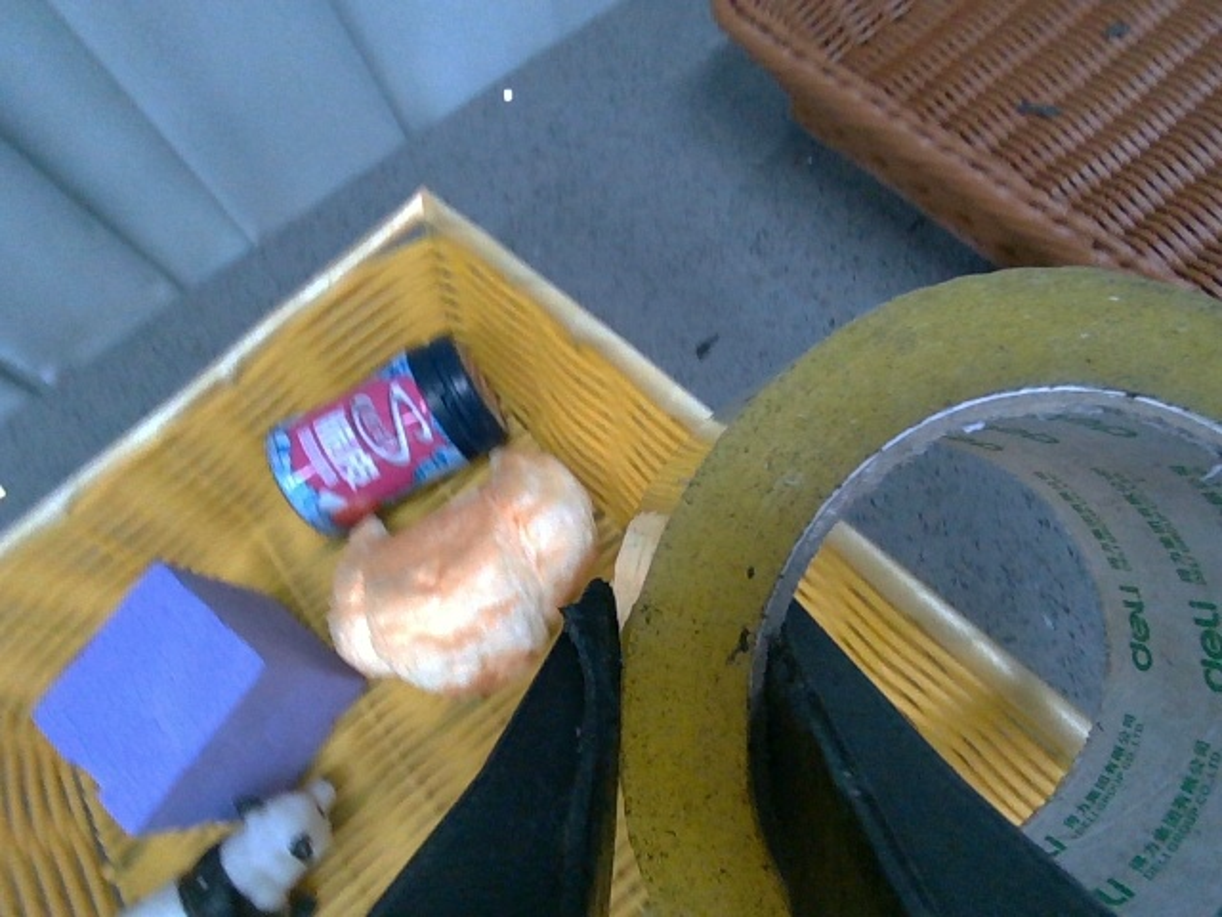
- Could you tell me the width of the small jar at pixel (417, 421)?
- 4.0 cm
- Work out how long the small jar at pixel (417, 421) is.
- 7.9 cm
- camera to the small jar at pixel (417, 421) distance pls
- 26.1 cm
